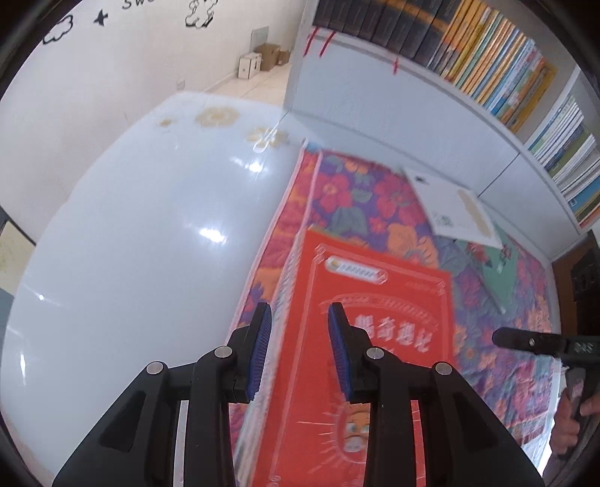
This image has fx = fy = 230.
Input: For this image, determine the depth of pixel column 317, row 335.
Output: ~152 millimetres
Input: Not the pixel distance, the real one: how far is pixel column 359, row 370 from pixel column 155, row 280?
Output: ~215 millimetres
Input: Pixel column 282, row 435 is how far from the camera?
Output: ~111 millimetres
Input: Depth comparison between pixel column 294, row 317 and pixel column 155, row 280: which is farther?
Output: pixel column 155, row 280
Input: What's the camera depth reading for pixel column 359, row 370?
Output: ~76 millimetres
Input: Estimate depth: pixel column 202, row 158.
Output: ~300 millimetres
